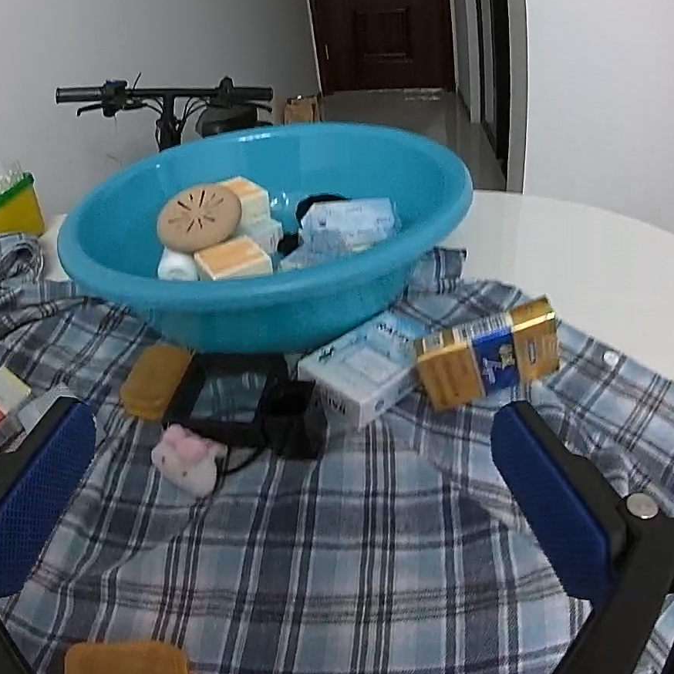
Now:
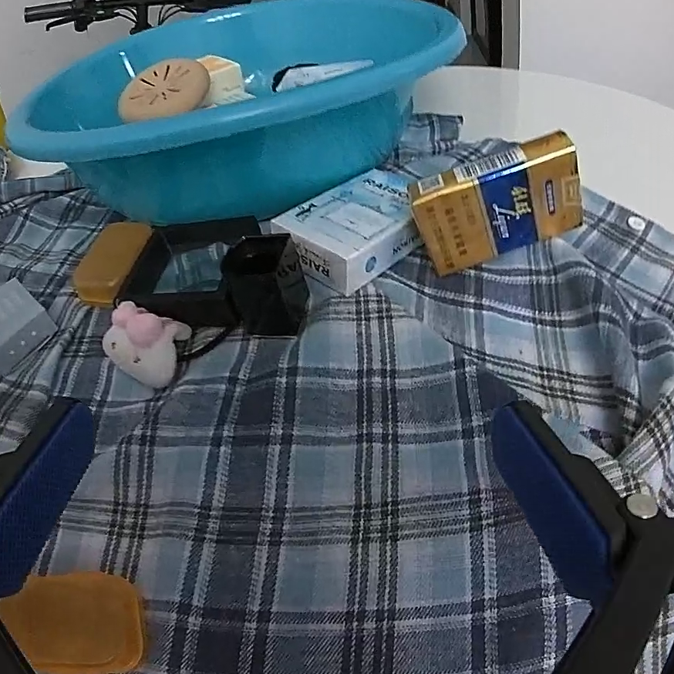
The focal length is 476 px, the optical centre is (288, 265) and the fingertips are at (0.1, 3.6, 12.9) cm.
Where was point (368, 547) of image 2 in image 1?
[368, 626]
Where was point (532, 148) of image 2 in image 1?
[518, 314]
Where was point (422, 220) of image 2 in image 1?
[423, 370]
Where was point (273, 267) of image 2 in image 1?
[300, 406]
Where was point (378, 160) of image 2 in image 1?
[390, 302]
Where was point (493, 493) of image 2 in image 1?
[465, 589]
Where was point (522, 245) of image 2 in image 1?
[506, 386]
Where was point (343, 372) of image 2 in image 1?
[353, 493]
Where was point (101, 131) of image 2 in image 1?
[150, 281]
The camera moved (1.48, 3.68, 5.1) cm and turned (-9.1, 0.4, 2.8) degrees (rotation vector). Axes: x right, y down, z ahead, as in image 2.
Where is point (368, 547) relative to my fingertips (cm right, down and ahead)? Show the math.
Same point in image 1: (368, 626)
Lens distortion: too large to triangulate
Estimated depth ≈ 14.7 cm
Right of the camera ≈ 2.8 cm
Down from the camera ≈ 10.1 cm
Offset = (right, down, depth) - fingertips = (2.8, 10.1, 14.7) - (0.1, 3.6, 12.9) = (2.7, 6.5, 1.8) cm
Is that point where the fingertips would close? no
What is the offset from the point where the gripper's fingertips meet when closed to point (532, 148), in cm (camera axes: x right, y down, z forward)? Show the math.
Same point in image 1: (518, 314)
Lens distortion: too large to triangulate
Estimated depth ≈ 19.6 cm
Right of the camera ≈ 11.4 cm
Down from the camera ≈ -5.5 cm
Offset = (right, down, depth) - fingertips = (11.4, -5.5, 19.6) - (0.1, 3.6, 12.9) = (11.3, -9.1, 6.7) cm
Is that point where the fingertips would close? no
